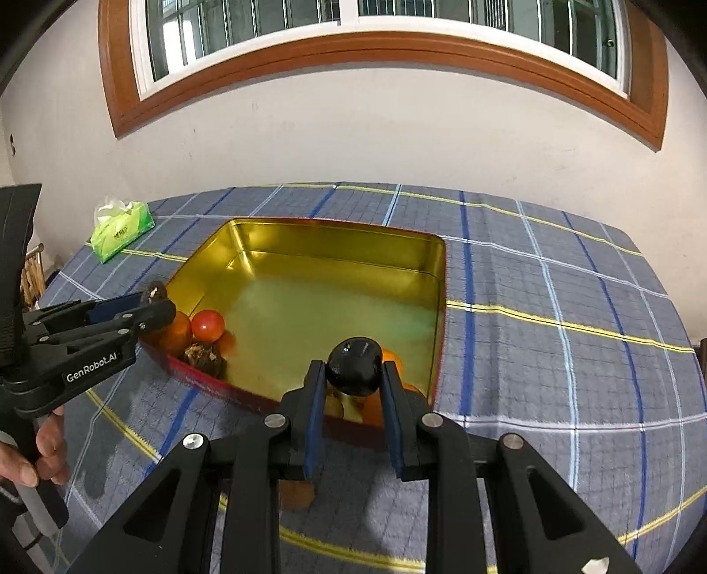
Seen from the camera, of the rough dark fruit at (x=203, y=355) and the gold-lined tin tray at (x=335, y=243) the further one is the gold-lined tin tray.
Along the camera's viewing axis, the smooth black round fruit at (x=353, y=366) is 11.1 centimetres out.
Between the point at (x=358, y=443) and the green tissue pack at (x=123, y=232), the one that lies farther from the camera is the green tissue pack at (x=123, y=232).
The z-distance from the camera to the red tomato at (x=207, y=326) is 20.7 centimetres.
